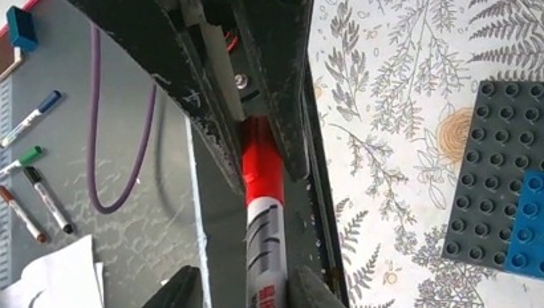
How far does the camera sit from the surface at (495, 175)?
Roughly 38.9 cm
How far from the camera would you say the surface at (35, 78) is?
Roughly 80.4 cm
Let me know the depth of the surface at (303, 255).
Roughly 47.4 cm
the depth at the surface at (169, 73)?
Roughly 15.2 cm
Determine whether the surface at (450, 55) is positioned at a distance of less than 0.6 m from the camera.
Yes
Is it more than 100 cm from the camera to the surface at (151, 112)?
No
